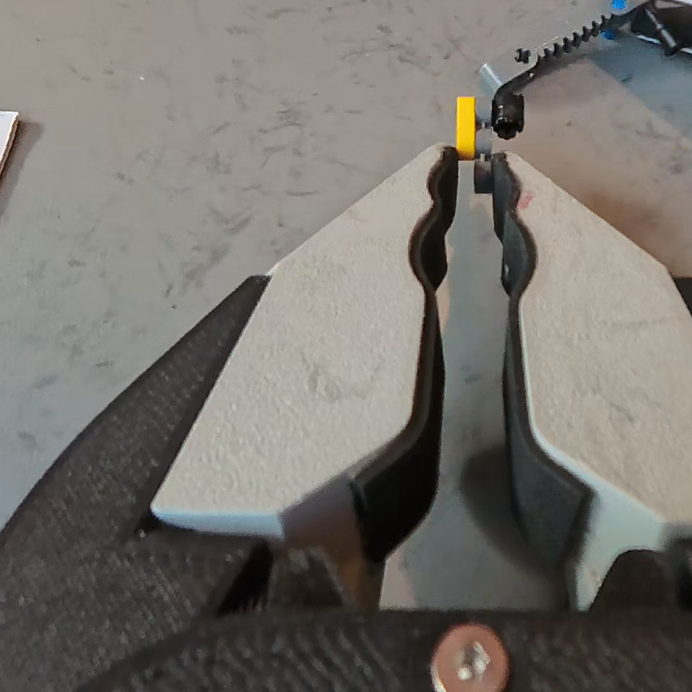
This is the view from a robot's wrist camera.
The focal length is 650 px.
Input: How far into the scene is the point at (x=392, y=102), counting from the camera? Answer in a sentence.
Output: The point at (x=392, y=102) sits about 6.6 inches away.
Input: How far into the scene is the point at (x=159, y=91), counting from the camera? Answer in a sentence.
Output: The point at (x=159, y=91) sits about 6.7 inches away.
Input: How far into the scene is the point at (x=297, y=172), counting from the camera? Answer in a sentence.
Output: The point at (x=297, y=172) sits about 6.5 inches away.
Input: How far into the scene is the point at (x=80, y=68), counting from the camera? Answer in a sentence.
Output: The point at (x=80, y=68) sits about 6.8 inches away.
